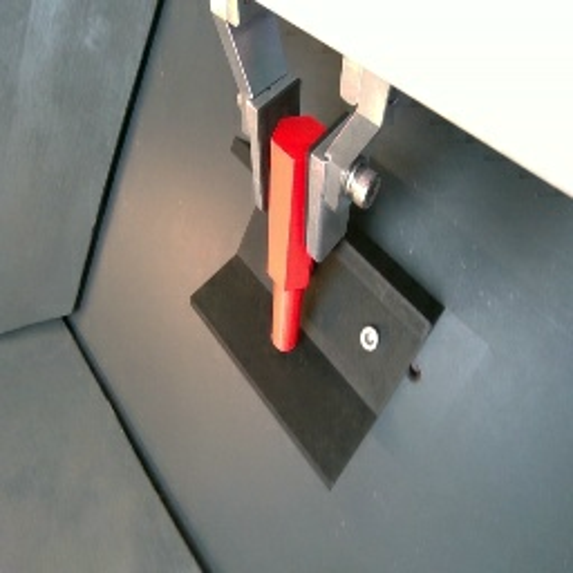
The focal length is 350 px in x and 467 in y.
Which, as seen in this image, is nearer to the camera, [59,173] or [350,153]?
[350,153]

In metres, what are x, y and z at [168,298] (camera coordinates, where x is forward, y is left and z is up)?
(0.288, 0.092, -0.008)

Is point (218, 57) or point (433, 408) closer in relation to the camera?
point (433, 408)

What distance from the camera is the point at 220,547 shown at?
0.272 metres

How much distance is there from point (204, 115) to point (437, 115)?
0.161 metres

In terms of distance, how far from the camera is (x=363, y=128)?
10.2cm

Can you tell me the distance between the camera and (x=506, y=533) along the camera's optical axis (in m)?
0.171

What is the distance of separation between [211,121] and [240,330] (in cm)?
12.1

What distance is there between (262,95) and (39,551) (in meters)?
0.320

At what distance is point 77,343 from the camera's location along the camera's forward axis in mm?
365

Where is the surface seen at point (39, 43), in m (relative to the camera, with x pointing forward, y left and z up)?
(0.268, 0.186, 0.141)

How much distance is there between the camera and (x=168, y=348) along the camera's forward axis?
0.954ft

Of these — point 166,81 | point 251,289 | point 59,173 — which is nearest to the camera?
point 251,289

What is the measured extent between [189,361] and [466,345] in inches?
7.80

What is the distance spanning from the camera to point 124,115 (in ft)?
0.964

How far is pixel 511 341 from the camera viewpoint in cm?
16.7

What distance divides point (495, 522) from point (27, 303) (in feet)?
1.318

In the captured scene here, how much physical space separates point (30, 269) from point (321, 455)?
1.010ft

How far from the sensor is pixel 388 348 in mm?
190

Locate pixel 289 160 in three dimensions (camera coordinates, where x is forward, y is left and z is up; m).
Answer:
(0.127, -0.004, 0.035)

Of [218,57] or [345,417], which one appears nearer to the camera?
[345,417]

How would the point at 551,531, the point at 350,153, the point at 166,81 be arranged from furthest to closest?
the point at 166,81 → the point at 551,531 → the point at 350,153

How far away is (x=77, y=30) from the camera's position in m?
0.268
